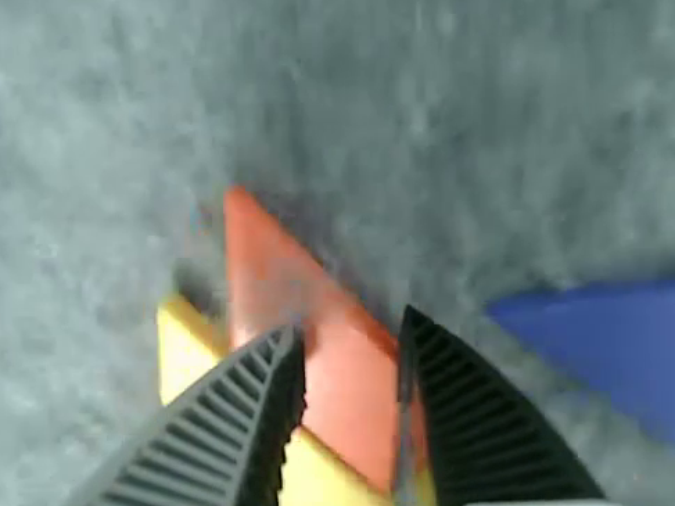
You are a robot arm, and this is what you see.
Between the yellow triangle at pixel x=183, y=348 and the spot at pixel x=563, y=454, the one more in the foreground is the spot at pixel x=563, y=454.
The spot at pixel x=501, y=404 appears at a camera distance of 9.7 centimeters.
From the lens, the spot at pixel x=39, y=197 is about 12.0 centimeters away.
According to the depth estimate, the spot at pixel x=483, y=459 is 8.8 centimeters from the camera.
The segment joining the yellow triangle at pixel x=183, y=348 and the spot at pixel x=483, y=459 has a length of 6.3 centimeters.
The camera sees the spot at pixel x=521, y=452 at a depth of 8.9 centimeters.
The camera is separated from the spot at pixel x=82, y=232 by 12.2 centimeters.
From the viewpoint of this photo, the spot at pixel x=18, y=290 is 12.6 centimeters away.
